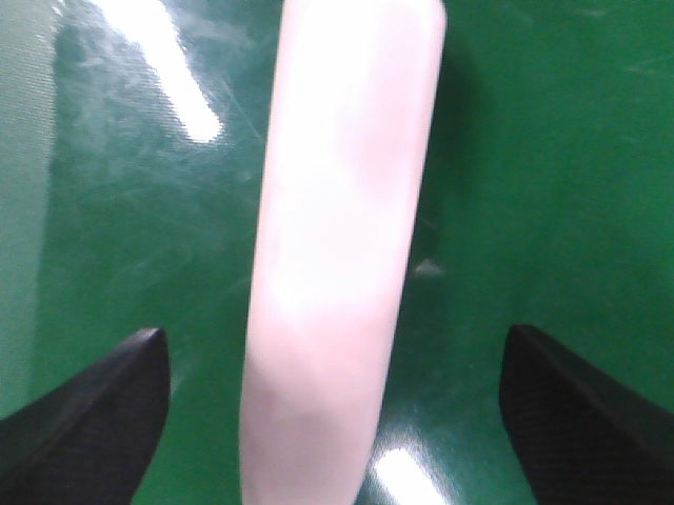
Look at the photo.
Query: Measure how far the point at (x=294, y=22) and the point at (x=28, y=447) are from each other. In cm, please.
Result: 9.7 centimetres
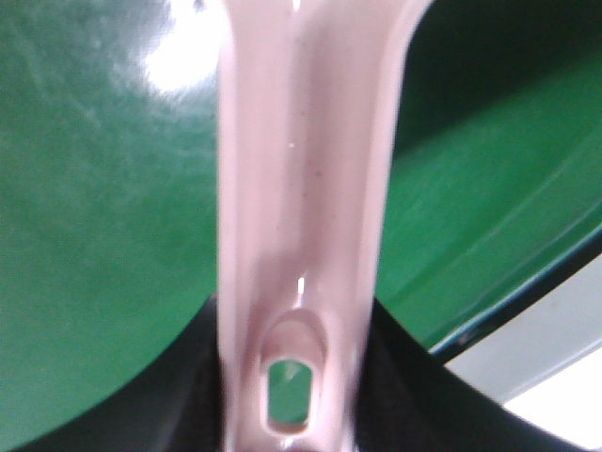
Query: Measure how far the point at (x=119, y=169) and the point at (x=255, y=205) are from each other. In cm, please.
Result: 9.8 centimetres
